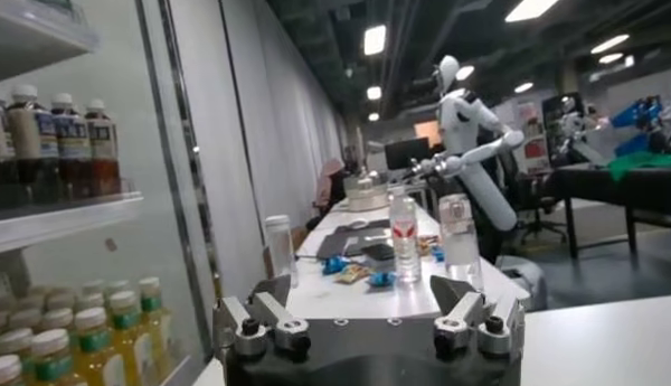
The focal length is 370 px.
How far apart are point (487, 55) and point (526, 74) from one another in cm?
79.7

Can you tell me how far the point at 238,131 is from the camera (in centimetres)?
299.5

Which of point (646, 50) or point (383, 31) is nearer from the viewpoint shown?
point (383, 31)

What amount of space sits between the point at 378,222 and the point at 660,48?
707.4cm

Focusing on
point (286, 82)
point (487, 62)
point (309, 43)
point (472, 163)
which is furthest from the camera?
point (487, 62)

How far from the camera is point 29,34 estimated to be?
633 millimetres

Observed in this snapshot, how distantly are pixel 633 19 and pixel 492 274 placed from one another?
768.4cm

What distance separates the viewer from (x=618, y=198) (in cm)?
231.9

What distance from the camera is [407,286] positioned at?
2.764 feet

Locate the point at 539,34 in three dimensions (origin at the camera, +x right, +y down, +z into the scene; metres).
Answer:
(3.693, -2.866, 6.610)

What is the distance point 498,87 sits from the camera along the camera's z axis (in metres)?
6.941

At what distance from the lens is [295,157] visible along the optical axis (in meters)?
4.685

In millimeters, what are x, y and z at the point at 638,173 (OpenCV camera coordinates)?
(1770, -111, 2124)

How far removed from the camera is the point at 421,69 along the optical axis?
249.64 inches

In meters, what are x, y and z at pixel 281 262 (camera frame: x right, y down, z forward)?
(-0.143, 0.183, 0.976)

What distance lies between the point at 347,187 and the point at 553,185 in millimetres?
1788

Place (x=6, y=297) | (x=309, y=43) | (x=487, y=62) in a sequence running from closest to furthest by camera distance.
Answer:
1. (x=6, y=297)
2. (x=309, y=43)
3. (x=487, y=62)

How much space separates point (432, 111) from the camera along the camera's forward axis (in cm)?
622.6

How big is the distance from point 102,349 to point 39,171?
0.976ft

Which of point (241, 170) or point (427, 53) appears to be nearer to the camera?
point (241, 170)

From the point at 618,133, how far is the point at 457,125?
20.289ft

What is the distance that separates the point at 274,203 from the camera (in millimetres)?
3557

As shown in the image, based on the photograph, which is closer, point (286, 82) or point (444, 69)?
point (444, 69)
